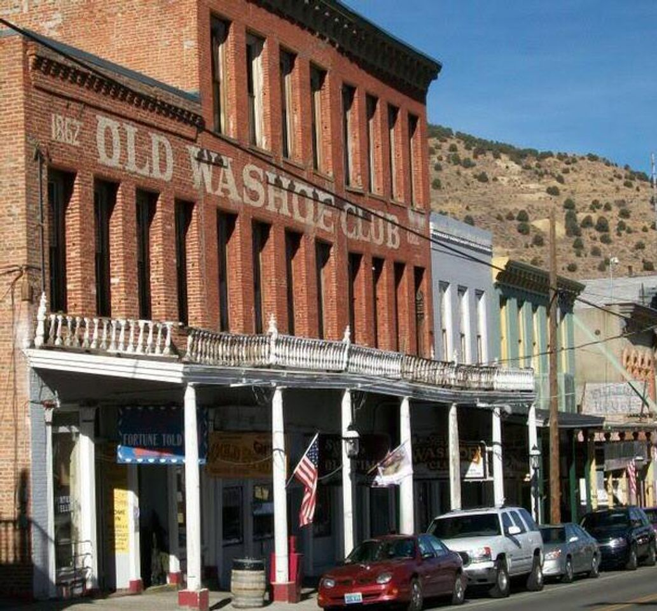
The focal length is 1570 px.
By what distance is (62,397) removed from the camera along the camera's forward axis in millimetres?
27094

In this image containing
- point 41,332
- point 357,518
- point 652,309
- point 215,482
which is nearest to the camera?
point 41,332

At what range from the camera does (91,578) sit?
27891 millimetres

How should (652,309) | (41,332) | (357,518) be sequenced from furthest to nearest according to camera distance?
(652,309)
(357,518)
(41,332)

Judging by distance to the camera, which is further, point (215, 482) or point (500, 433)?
point (500, 433)

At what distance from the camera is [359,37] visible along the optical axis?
40.5 metres

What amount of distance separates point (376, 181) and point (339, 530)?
9.31 m

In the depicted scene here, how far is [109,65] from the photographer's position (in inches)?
1143

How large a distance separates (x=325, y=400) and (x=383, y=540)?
9713 millimetres

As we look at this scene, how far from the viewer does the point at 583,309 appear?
207ft

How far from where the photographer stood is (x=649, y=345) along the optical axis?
67.8 metres

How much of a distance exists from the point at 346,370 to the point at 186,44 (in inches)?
296

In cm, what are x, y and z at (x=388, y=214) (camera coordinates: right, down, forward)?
(162, -245, 4219)

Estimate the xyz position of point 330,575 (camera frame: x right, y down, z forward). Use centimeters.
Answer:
(3, 471, 2752)

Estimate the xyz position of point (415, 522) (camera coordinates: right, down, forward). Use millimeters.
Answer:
(2413, 6014, 43594)

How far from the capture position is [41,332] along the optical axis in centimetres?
2614

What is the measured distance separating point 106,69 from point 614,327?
3761cm

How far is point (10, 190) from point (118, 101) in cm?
365

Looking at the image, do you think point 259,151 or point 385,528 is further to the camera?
point 385,528

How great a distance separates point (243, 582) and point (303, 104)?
13559mm

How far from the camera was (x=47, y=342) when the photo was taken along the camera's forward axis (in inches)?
1039

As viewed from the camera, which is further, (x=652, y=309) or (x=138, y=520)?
(x=652, y=309)

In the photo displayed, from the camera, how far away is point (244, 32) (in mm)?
34875
